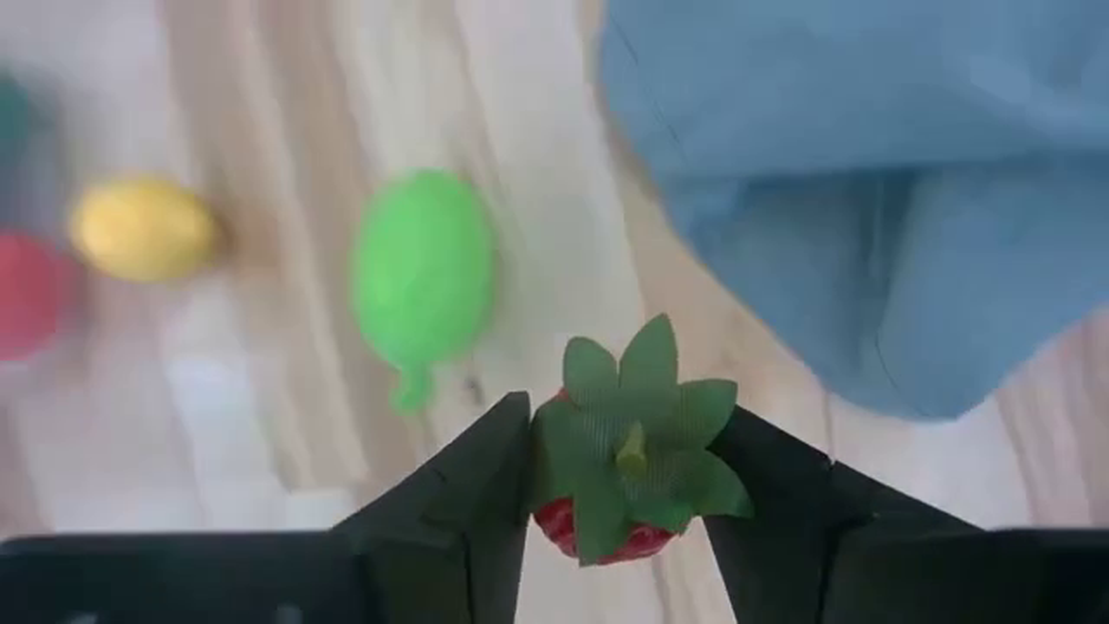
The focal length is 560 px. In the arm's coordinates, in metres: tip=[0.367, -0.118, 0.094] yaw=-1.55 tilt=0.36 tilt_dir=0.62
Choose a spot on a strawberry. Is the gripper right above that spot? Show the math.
Strawberry: at (629, 474)
Going straight down, the gripper lands at: (610, 411)
Offset right in the picture ≈ 0.005 m
Offset up in the picture ≈ -0.003 m
Picture right, in the arm's axes = (cos(yaw), sin(yaw)) = (cos(-1.55), sin(-1.55)) = (0.021, -1.000)
Picture up, in the arm's axes = (-sin(yaw), cos(yaw)) = (1.000, 0.021)
Move = offset right × picture right + offset up × picture up = 0.005 × (0.021, -1.000) + (-0.003) × (1.000, 0.021) = (-0.003, -0.005) m
Target = tip + move = (0.367, -0.118) + (-0.003, -0.005) = (0.364, -0.123) m
Distance to move = √((-0.003)² + (-0.005)²) = 0.006 m
Lined up (within 0.02 m)? 0.006 < 0.02, so yes
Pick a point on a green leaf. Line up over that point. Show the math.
Green leaf: at (591, 378)
Going straight down, the gripper lands at: (610, 411)
Offset right in the picture ≈ -0.002 m
Offset up in the picture ≈ 0.010 m
Picture right, in the arm's axes = (cos(yaw), sin(yaw)) = (cos(-1.55), sin(-1.55)) = (0.021, -1.000)
Picture up, in the arm's axes = (-sin(yaw), cos(yaw)) = (1.000, 0.021)
Move = offset right × picture right + offset up × picture up = -0.002 × (0.021, -1.000) + 0.010 × (1.000, 0.021) = (0.010, 0.002) m
Target = tip + move = (0.367, -0.118) + (0.010, 0.002) = (0.377, -0.116) m
Distance to move = √(0.010² + 0.002²) = 0.010 m
Lined up already (within 0.02 m)? 0.010 < 0.02, so yes
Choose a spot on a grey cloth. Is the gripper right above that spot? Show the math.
Grey cloth: at (869, 136)
Going straight down, the gripper lands at: (610, 411)
Offset right in the picture ≈ 0.060 m
Offset up in the picture ≈ 0.064 m
Picture right, in the arm's axes = (cos(yaw), sin(yaw)) = (cos(-1.55), sin(-1.55)) = (0.021, -1.000)
Picture up, in the arm's axes = (-sin(yaw), cos(yaw)) = (1.000, 0.021)
Move = offset right × picture right + offset up × picture up = 0.060 × (0.021, -1.000) + 0.064 × (1.000, 0.021) = (0.065, -0.059) m
Target = tip + move = (0.367, -0.118) + (0.065, -0.059) = (0.432, -0.177) m
Distance to move = √(0.065² + (-0.059)²) = 0.088 m
Lined up (within 0.02 m)? 0.088 ≥ 0.02, so no
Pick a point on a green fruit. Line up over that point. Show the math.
Green fruit: at (421, 271)
Going straight down, the gripper lands at: (610, 411)
Offset right in the picture ≈ -0.068 m
Offset up in the picture ≈ 0.028 m
Picture right, in the arm's axes = (cos(yaw), sin(yaw)) = (cos(-1.55), sin(-1.55)) = (0.021, -1.000)
Picture up, in the arm's axes = (-sin(yaw), cos(yaw)) = (1.000, 0.021)
Move = offset right × picture right + offset up × picture up = -0.068 × (0.021, -1.000) + 0.028 × (1.000, 0.021) = (0.027, 0.069) m
Target = tip + move = (0.367, -0.118) + (0.027, 0.069) = (0.394, -0.049) m
Distance to move = √(0.027² + 0.069²) = 0.074 m
Lined up already (within 0.02 m)? 0.074 ≥ 0.02, so no
